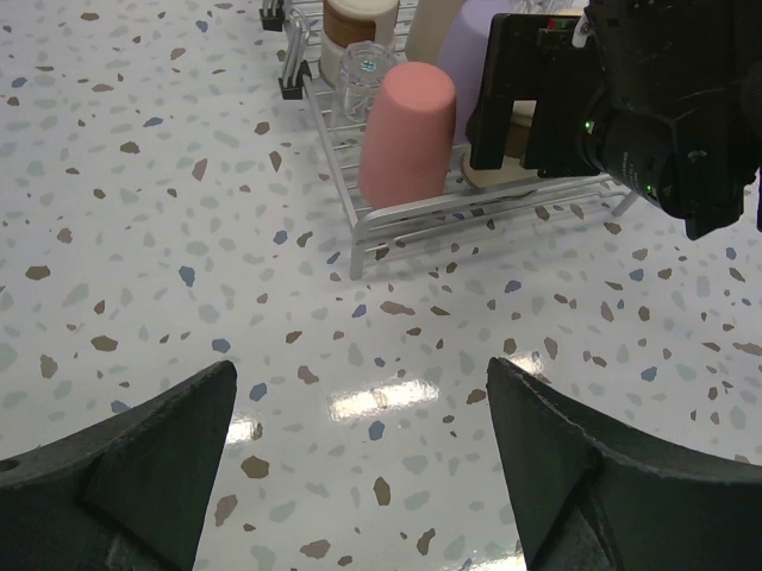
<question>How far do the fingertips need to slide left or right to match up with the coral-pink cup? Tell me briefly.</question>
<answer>Around 2.6cm right.</answer>
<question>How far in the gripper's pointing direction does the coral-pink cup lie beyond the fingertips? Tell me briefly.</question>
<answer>22.2cm.</answer>
